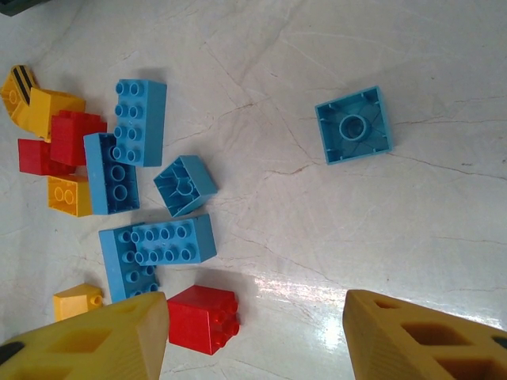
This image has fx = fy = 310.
[request] Please say which is closer to the gripper's fingertips: the blue brick at (352, 120) or the red two-stud brick at (36, 161).
[reply] The blue brick
[request] Image-space vertical direction needed to move the red lego at (203, 318) onto the red two-stud brick at (36, 161): up or down?
[reply] Up
[request] Tell me: does a rightward step of the gripper take it toward the red lego at (203, 318)?
[reply] No
